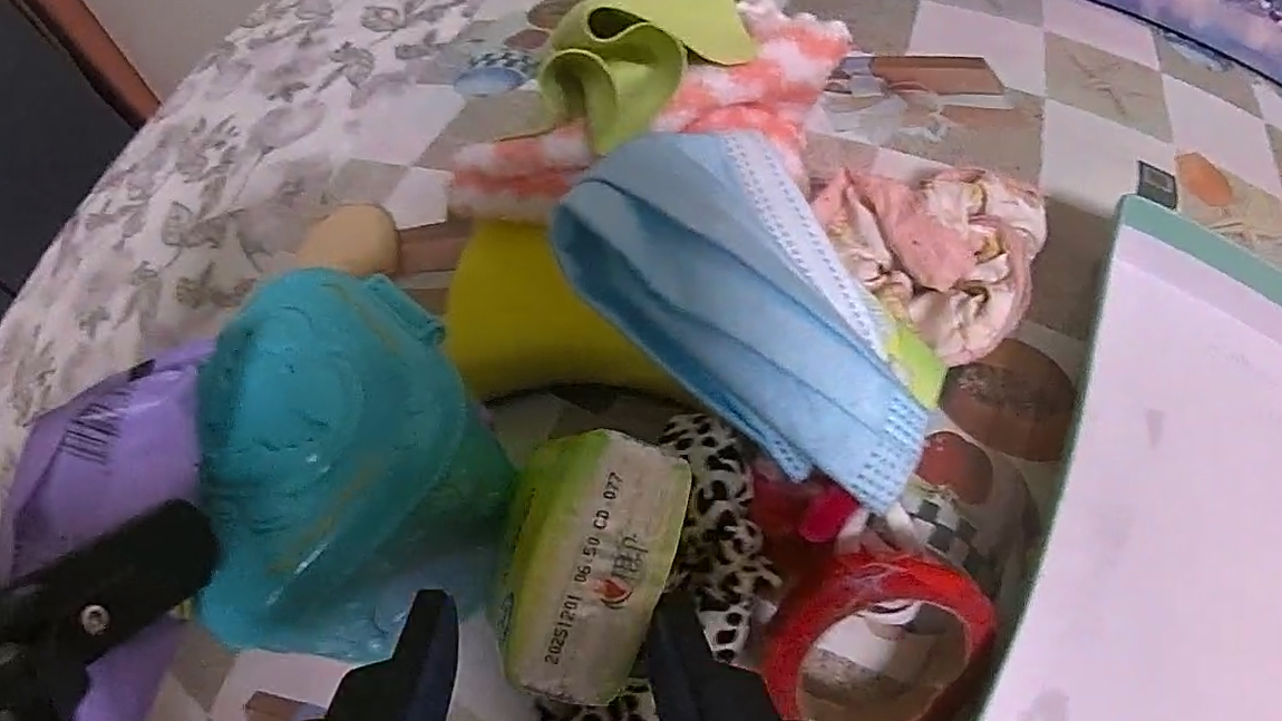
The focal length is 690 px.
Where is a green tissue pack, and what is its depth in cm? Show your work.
Position in the image: (594, 561)
Opposite edges: (547, 701), (619, 433)
Size in pixels = √((619 − 547)² + (701 − 433)²) = 278 px
Actual size ≈ 4.9 cm
Depth = focal length × actual size ÷ size in pixels = 690 × 4.9 ÷ 278 = 12.2 cm
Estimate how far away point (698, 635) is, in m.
0.104
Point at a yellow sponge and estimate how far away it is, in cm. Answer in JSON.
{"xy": [522, 312], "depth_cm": 21.0}
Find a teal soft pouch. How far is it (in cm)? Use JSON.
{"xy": [332, 466], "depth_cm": 13.5}
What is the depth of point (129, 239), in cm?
39.4
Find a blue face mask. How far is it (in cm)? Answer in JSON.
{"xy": [744, 321], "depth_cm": 12.4}
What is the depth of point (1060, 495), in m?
0.133
